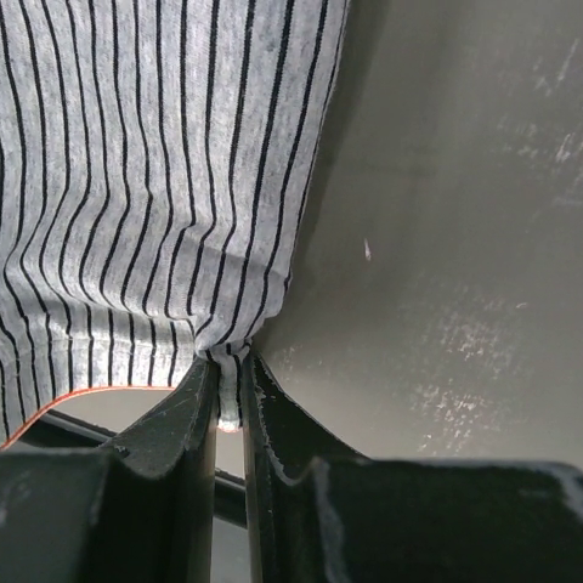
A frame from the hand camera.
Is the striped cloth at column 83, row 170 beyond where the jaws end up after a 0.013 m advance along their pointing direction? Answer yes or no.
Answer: yes
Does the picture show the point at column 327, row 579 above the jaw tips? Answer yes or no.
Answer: No.
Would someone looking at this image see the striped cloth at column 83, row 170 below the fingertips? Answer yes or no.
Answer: No.
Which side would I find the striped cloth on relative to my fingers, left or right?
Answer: Hmm, left.
